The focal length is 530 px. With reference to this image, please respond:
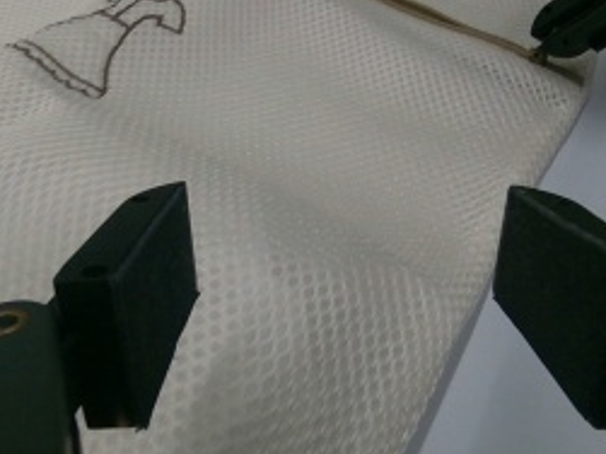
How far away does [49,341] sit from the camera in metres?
0.069

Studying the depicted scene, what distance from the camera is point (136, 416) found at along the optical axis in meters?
0.079

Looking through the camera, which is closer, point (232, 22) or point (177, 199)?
point (177, 199)

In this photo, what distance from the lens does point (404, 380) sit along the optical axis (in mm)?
147

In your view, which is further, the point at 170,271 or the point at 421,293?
the point at 421,293

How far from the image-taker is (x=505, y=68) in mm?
244

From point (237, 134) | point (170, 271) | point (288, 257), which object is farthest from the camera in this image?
point (237, 134)

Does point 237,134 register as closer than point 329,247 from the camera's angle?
No

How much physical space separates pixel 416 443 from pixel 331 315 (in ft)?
0.145

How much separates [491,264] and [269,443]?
0.322 ft

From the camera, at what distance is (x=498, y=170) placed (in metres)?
0.211

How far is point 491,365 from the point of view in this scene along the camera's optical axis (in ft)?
0.541

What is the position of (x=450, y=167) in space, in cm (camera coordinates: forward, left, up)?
(21.1, -6.0, 2.4)

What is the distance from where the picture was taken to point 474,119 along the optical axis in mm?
230

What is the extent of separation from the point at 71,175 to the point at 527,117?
0.188 m

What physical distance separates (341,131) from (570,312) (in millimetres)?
148

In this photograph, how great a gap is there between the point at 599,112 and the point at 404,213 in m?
0.123

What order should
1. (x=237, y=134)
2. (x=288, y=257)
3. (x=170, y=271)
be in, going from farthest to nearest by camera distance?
1. (x=237, y=134)
2. (x=288, y=257)
3. (x=170, y=271)

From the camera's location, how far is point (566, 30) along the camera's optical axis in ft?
0.785

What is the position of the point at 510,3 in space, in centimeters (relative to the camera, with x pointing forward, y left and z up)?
(28.0, -11.2, 12.0)

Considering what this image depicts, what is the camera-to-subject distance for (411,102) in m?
0.234

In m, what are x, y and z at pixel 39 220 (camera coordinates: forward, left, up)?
(0.163, 0.081, 0.002)

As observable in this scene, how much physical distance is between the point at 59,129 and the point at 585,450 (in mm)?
201
